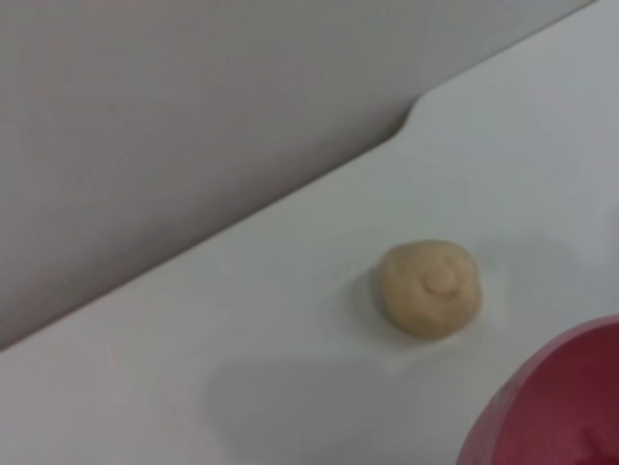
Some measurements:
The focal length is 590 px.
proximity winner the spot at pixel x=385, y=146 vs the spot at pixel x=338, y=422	the spot at pixel x=338, y=422
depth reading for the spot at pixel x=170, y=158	0.363 m
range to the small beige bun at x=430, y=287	0.326 m
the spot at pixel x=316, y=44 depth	0.369 m
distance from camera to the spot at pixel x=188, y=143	0.364 m
